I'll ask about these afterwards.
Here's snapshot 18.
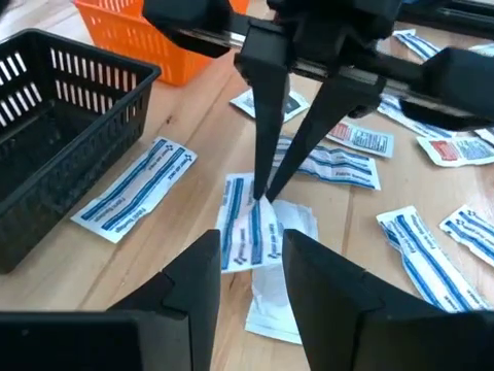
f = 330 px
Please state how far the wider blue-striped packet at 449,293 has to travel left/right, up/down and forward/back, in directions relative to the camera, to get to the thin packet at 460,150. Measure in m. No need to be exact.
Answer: Right by 0.07m, up by 0.09m, forward by 0.09m.
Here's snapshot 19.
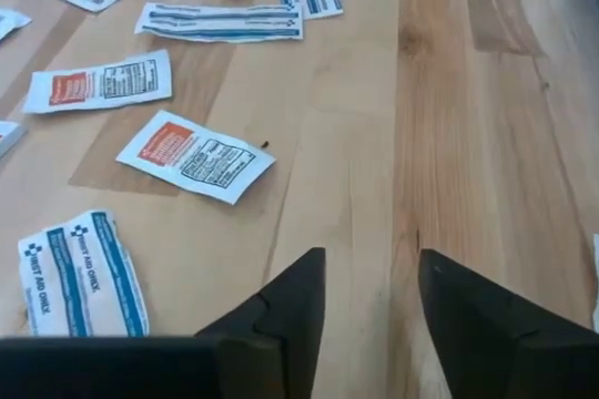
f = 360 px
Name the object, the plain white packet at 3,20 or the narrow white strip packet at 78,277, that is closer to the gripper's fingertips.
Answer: The narrow white strip packet.
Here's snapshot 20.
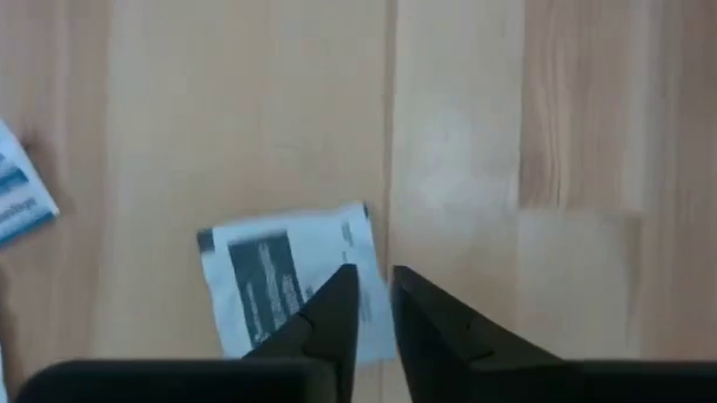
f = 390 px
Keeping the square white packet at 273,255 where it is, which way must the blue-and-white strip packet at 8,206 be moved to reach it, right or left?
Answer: Right.
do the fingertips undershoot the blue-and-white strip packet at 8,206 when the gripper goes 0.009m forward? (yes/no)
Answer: Yes.
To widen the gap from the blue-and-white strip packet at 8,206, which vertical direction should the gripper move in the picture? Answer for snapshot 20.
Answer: Down.
